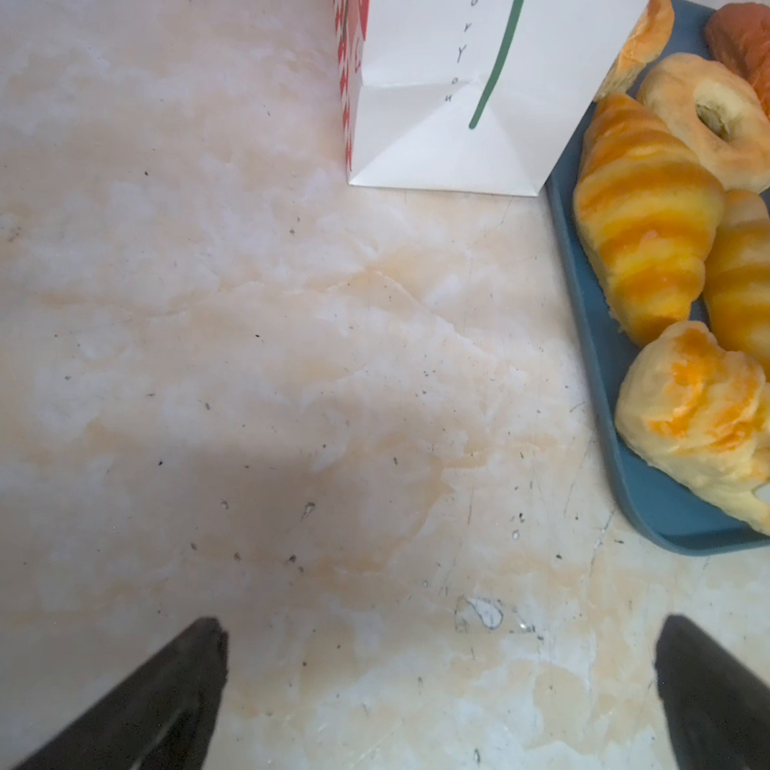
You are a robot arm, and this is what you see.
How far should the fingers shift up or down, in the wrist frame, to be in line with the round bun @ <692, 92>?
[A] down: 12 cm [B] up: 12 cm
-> [B]
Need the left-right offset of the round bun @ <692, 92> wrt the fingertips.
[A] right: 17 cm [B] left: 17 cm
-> [A]
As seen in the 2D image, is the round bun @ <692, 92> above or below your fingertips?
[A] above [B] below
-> [A]
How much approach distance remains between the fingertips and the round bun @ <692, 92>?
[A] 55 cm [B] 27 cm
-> [B]
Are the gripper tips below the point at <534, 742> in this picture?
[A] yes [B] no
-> [B]
